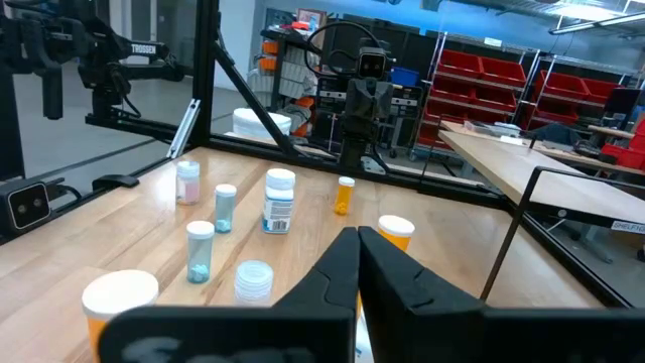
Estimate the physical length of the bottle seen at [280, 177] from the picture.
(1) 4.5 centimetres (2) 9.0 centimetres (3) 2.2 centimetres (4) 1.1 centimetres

2

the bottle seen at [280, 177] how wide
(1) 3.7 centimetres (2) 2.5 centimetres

1

